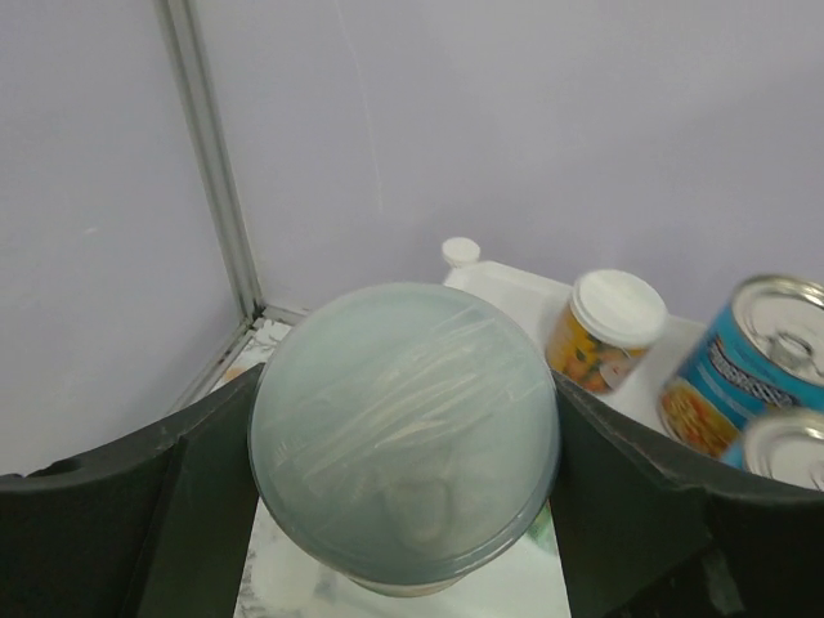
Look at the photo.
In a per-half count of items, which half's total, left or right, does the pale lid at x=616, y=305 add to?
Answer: right
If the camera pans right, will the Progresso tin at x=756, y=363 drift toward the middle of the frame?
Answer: yes
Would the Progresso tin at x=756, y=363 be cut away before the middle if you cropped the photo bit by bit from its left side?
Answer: no
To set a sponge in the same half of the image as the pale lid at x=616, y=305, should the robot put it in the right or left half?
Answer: right
